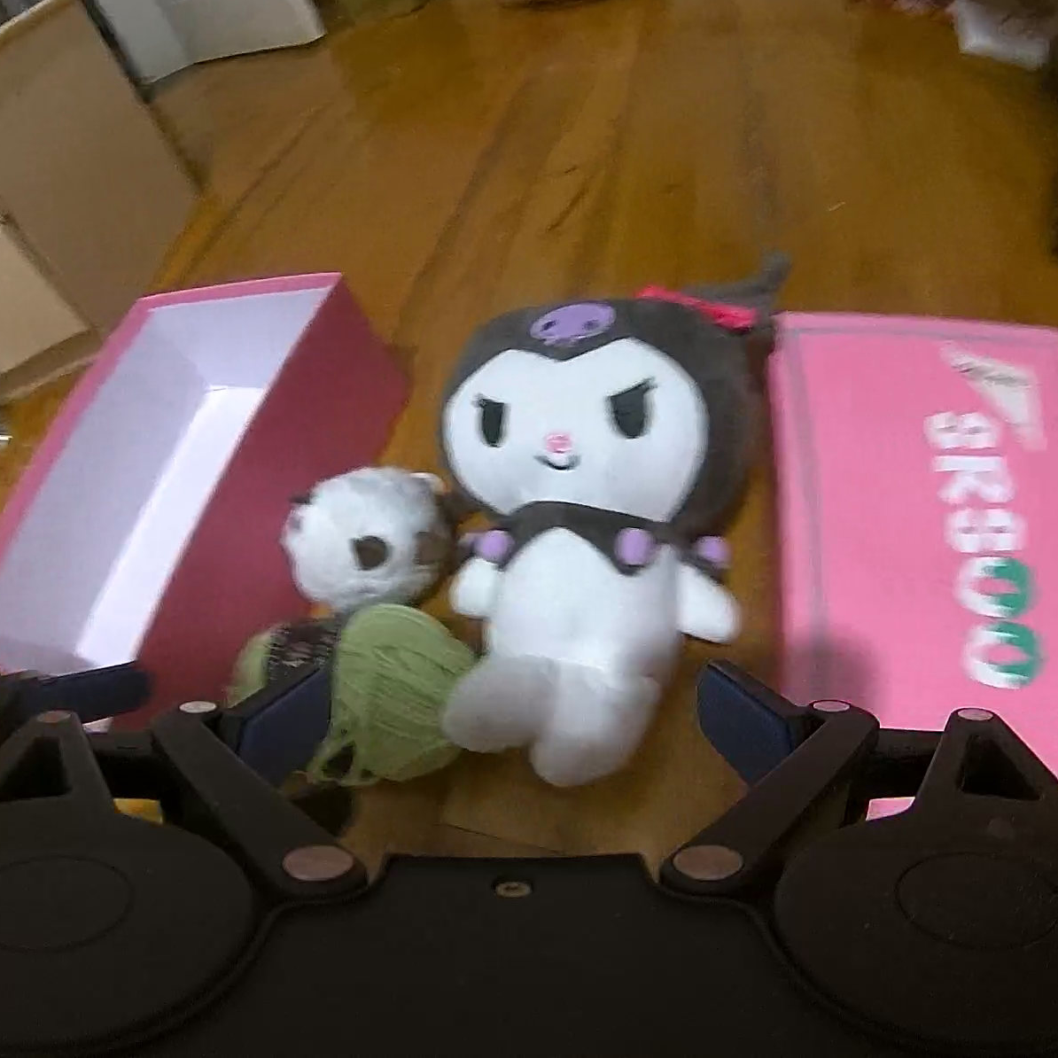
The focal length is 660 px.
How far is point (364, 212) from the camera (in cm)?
60.8
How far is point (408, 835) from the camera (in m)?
0.300
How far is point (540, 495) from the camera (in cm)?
27.6
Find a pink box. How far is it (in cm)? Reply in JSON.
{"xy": [971, 548], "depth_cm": 24.5}
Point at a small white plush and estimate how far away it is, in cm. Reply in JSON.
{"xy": [370, 535], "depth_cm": 31.4}
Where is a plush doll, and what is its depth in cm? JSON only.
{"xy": [602, 428], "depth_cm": 26.0}
